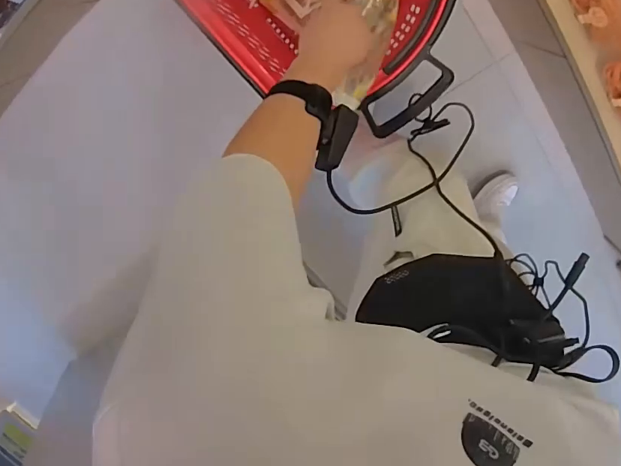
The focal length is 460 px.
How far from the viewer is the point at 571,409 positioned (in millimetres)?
274

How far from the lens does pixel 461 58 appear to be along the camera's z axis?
1.098 metres

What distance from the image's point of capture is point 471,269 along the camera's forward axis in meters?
0.430

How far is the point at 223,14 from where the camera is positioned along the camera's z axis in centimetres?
76.3

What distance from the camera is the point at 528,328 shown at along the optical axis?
37.4 centimetres

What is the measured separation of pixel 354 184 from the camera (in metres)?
0.832

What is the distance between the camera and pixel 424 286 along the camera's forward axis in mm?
429

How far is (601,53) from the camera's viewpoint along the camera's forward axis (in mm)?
672
